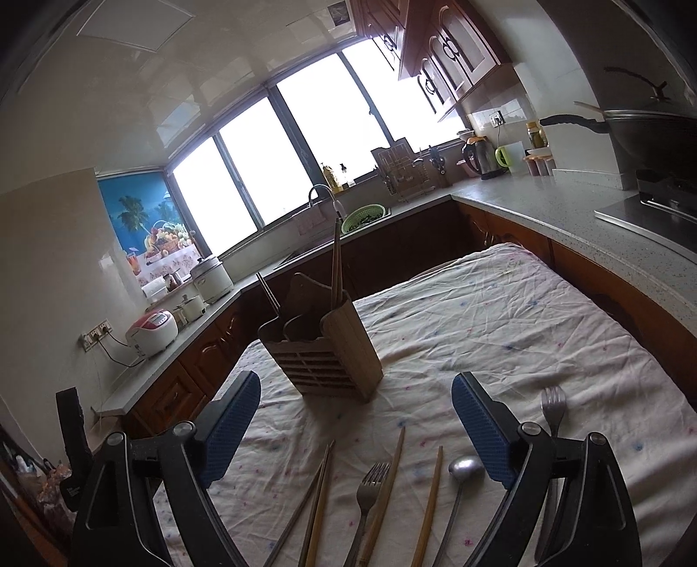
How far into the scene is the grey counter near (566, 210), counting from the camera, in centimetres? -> Around 45.2 centimetres.
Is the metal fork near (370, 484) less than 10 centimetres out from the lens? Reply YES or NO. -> NO.
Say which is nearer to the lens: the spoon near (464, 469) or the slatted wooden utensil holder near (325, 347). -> The spoon.
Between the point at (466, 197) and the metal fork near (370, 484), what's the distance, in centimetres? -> Around 112.1 centimetres.
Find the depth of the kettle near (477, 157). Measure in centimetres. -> Around 122.7 centimetres.
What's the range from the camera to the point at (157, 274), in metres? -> Around 1.748 metres.
